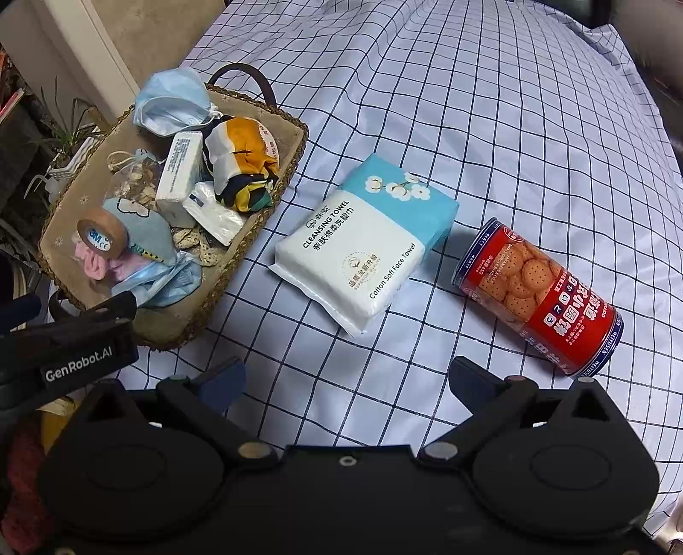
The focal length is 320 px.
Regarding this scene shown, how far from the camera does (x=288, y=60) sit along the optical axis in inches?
14.16

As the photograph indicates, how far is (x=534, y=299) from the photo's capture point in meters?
0.217

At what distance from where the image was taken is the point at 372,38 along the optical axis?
346mm

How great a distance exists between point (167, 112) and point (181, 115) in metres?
0.014

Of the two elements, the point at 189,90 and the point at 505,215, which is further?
the point at 505,215

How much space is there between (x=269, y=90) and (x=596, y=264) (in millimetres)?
378

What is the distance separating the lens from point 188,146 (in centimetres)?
22.9

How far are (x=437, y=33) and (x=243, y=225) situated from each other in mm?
469

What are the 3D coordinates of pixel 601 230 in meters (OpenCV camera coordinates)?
(0.289, -0.060, 0.275)

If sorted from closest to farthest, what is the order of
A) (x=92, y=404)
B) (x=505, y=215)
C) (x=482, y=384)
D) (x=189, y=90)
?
(x=92, y=404) < (x=482, y=384) < (x=189, y=90) < (x=505, y=215)

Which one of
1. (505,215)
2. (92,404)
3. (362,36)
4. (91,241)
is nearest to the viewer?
(92,404)

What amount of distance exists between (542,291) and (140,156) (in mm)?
361

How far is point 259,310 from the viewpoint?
0.287 meters

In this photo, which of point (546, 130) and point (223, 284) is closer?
point (223, 284)

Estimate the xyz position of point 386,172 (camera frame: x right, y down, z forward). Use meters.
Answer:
(0.036, -0.102, 0.281)

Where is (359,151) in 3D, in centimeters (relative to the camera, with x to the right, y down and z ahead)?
(1.3, -15.0, 34.3)

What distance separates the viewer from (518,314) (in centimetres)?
22.8

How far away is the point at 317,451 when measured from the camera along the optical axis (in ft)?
0.206

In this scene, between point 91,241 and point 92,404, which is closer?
point 92,404

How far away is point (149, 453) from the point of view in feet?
0.171

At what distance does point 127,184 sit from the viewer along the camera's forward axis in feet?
0.662

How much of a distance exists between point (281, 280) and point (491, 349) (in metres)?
0.204

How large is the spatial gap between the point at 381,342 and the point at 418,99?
0.299 meters
